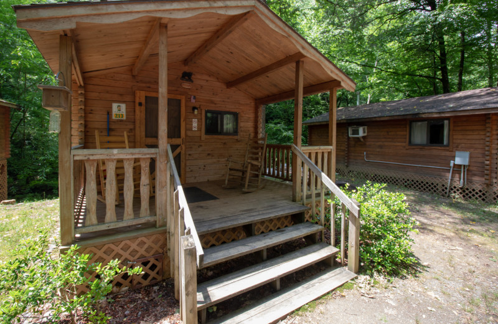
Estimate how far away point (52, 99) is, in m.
2.16
